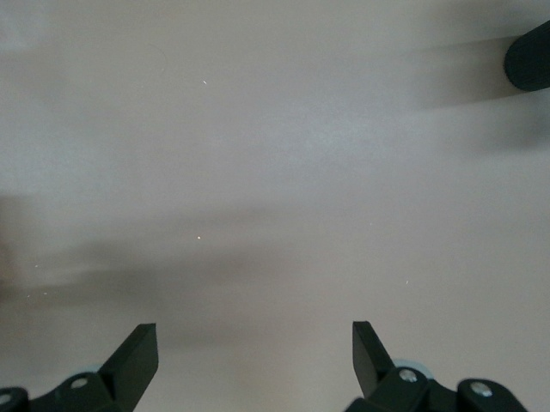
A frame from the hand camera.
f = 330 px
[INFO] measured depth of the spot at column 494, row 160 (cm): 58.1
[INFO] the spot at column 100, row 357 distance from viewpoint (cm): 63.7
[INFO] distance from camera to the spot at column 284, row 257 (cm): 60.8
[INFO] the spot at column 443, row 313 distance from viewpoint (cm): 61.4
